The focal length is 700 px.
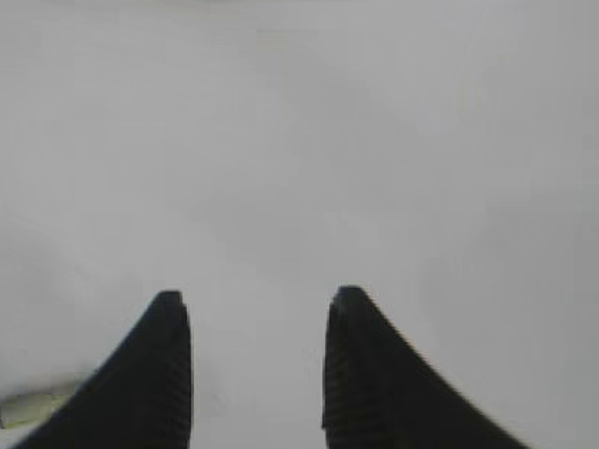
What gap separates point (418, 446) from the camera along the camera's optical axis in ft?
0.250

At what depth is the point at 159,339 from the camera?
98 millimetres

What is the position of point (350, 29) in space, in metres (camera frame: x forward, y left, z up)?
(0.314, -0.023, 0.089)

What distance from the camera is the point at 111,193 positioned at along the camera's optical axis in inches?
12.70

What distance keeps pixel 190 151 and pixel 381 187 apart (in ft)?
0.295

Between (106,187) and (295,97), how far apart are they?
0.098m

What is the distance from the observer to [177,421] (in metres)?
0.105

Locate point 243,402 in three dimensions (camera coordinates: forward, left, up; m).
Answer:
(0.339, 0.027, -0.084)

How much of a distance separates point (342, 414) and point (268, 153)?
225mm

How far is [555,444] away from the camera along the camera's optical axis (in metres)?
0.346

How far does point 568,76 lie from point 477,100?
41 mm

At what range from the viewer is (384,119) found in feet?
1.051

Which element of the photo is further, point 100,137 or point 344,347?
point 100,137

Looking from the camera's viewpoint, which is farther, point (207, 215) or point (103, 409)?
point (207, 215)

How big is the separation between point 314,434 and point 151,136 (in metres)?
0.160

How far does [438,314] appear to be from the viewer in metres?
0.335

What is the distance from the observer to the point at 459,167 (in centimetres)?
32.4

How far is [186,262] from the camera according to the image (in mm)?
328

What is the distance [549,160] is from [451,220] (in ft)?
0.169

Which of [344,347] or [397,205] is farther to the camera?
[397,205]

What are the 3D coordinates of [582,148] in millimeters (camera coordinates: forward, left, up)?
(324, -127, 35)
